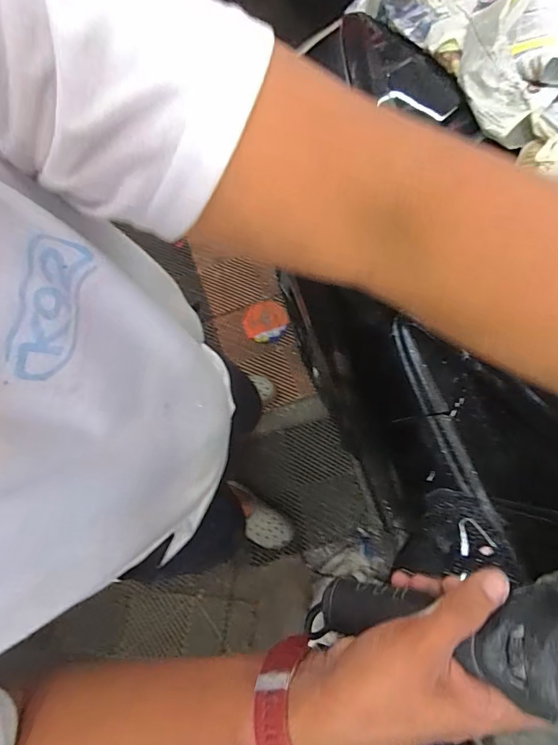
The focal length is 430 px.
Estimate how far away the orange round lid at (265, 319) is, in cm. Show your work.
Edge pixels: (241, 321), (289, 321)
Real span ≈ 17.6 cm
Span in the image = 289 - 241 = 48 px
Distance from the camera = focal length × real span / span in the image = 430 × 17.6 / 48 = 157.7 cm
